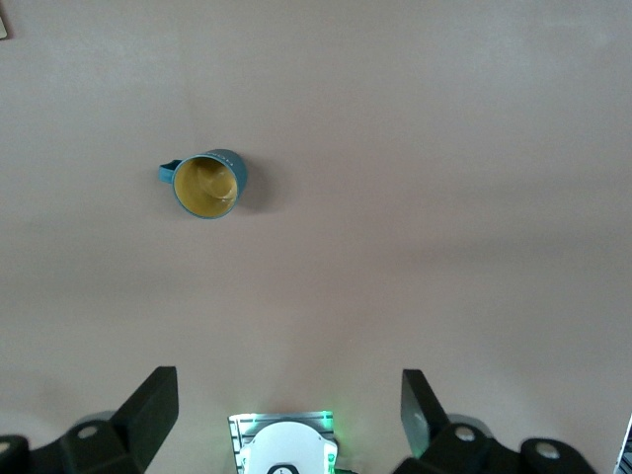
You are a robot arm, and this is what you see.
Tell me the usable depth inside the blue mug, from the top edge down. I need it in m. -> 0.091
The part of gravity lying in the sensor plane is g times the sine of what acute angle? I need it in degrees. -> 19
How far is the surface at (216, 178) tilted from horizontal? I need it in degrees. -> 1
